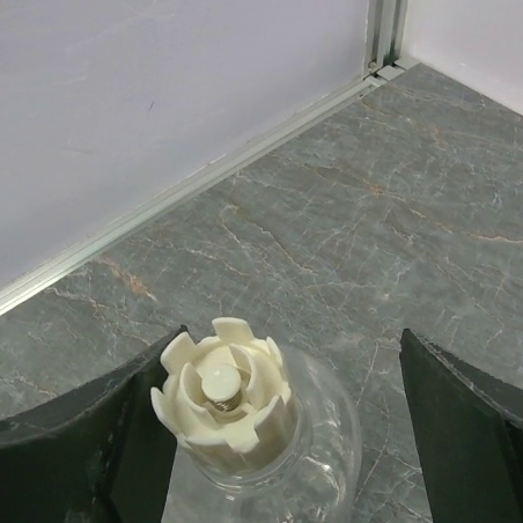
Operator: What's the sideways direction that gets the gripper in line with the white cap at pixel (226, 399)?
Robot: Left
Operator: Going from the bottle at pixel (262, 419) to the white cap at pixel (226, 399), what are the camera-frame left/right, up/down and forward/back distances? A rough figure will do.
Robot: Left by 1 cm, up by 0 cm, forward by 0 cm
